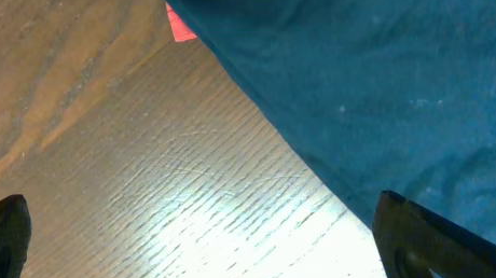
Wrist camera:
Straight-line range from the fingertips to the navy garment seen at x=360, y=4: 6.6in.
